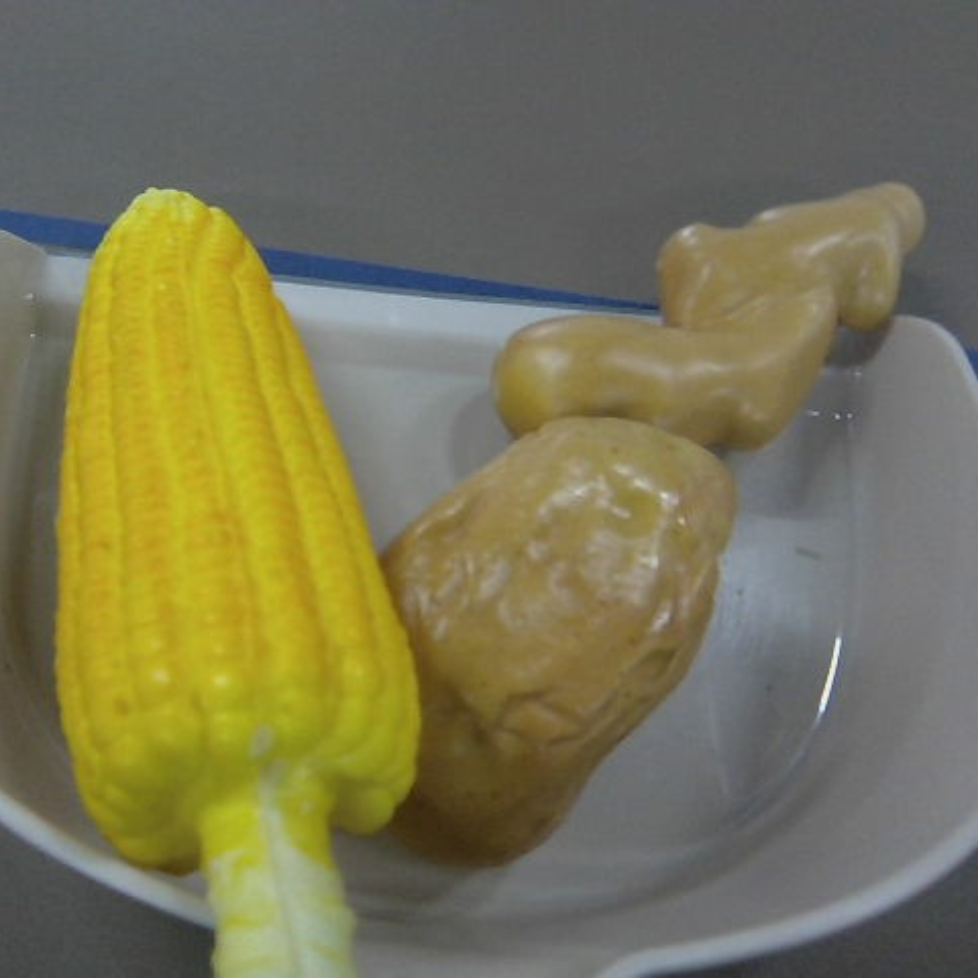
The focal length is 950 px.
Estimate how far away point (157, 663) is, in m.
0.120
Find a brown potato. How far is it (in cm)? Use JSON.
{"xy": [553, 585], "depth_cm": 15.4}
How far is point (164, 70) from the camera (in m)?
0.301
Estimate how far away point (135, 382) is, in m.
0.157
